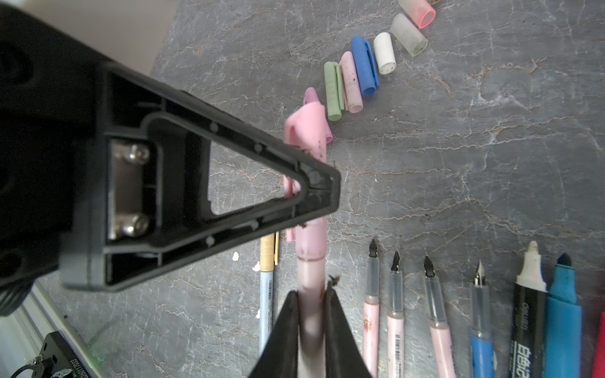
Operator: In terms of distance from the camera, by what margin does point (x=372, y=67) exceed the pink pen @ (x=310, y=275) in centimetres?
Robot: 11.8 cm
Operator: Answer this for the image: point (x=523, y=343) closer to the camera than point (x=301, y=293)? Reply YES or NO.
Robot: NO
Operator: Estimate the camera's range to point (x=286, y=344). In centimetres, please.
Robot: 6.6 cm
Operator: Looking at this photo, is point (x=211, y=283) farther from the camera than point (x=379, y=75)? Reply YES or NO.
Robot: YES
